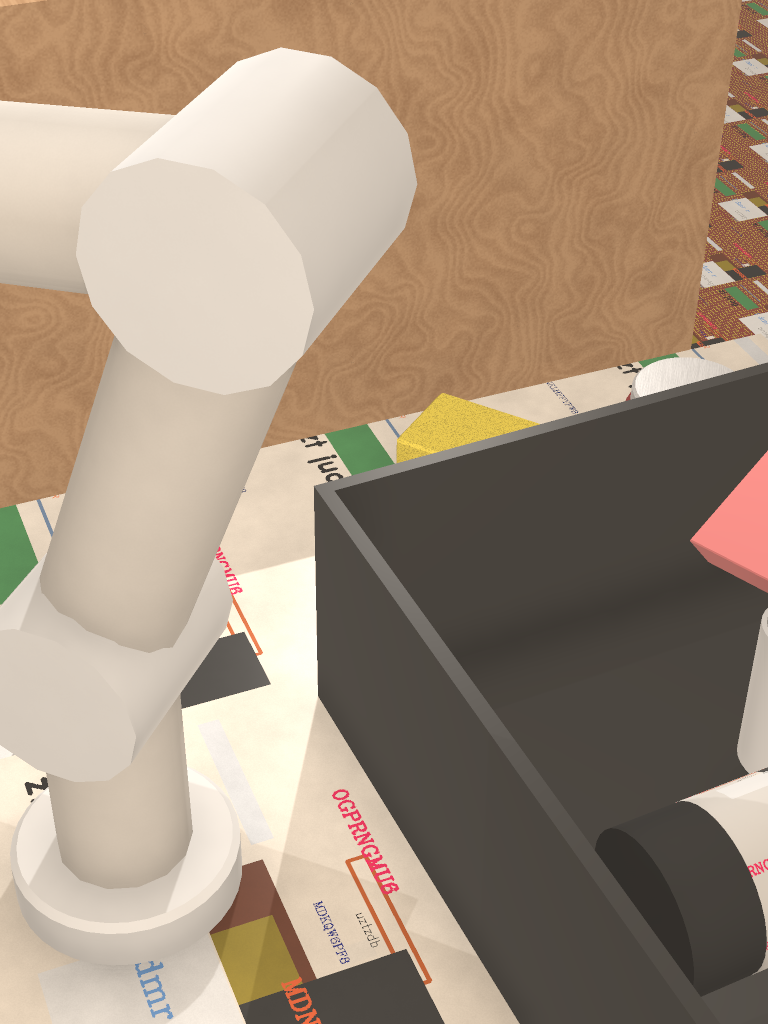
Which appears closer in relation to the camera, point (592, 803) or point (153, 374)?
point (153, 374)

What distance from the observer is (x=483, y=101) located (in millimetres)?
1313

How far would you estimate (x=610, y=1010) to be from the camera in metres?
0.763

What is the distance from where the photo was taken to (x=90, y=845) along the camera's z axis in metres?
0.886

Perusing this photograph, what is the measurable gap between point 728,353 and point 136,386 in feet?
2.677

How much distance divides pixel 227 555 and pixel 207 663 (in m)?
0.111

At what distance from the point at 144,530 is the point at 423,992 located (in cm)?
32.5

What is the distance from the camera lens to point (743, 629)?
1.121m

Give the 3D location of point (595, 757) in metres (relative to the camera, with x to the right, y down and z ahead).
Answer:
(0.130, 0.151, 1.028)

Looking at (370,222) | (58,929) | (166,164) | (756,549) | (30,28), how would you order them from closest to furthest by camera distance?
(166,164)
(370,222)
(58,929)
(756,549)
(30,28)

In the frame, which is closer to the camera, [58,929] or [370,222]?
[370,222]

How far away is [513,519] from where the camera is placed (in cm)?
104.2

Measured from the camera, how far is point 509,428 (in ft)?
4.102

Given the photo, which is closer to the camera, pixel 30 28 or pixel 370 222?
pixel 370 222

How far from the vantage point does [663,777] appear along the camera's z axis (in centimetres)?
101.5

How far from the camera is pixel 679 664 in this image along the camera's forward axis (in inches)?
43.05

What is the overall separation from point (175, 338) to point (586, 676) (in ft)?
1.724

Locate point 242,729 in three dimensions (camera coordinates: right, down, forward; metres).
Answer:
(-0.089, 0.137, 1.047)

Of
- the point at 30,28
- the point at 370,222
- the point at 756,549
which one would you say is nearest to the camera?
the point at 370,222

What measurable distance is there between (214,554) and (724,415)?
42.4 centimetres

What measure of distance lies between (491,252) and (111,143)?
0.792 m

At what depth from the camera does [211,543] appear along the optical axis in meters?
0.756

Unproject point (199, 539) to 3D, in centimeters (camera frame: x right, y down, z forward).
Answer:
(-8.2, 1.2, 74.4)
